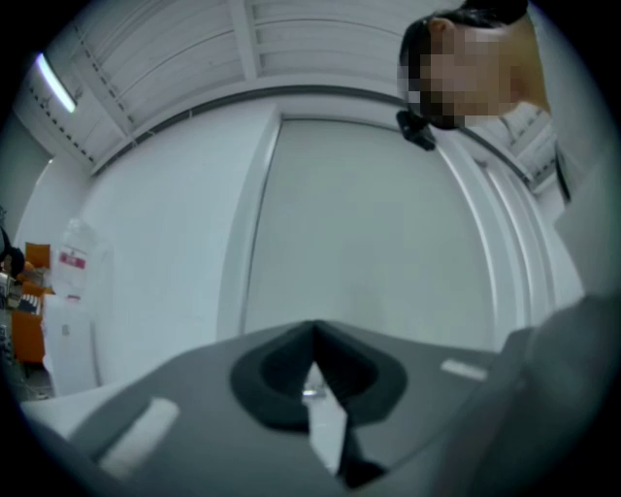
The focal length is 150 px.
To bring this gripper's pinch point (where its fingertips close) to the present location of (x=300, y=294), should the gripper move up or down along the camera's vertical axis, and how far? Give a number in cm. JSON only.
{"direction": "down", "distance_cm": 13.0}

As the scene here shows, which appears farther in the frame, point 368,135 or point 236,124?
point 368,135

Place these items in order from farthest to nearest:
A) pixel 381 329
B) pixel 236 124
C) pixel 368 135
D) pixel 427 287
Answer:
pixel 368 135
pixel 236 124
pixel 427 287
pixel 381 329

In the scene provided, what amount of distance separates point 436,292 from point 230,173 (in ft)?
3.684

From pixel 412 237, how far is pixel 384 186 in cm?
33.7

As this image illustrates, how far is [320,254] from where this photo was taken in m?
0.620

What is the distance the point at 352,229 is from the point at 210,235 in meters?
0.598

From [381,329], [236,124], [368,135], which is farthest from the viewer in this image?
[368,135]

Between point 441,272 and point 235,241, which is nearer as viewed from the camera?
point 235,241

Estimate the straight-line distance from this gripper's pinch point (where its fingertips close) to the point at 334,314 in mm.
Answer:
480

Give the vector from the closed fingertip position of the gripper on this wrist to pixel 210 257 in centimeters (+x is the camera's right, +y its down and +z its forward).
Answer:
(-35.6, -2.1, 33.5)

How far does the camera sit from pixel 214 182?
0.560 meters

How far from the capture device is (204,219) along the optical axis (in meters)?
0.494

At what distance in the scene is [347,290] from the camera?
0.570 meters

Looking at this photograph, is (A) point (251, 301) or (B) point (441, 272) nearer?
(A) point (251, 301)

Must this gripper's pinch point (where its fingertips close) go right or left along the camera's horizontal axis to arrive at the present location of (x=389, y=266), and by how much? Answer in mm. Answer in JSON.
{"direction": "right", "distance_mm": 342}

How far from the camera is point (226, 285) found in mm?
452

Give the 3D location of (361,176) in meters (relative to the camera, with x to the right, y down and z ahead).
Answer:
(0.297, -0.430, 0.794)

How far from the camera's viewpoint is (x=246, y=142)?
2.171 feet

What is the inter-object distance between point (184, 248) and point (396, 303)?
878 millimetres

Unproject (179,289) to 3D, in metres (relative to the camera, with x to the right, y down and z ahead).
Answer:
(-0.467, 0.146, 0.402)

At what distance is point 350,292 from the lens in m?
0.567

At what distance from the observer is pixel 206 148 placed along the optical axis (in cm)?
66.3

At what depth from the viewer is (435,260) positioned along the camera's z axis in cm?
62.3

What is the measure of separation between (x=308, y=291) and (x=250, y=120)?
112.2cm

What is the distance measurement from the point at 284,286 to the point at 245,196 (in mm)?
422

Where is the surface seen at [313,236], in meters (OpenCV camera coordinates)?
(0.011, -0.054, 0.649)
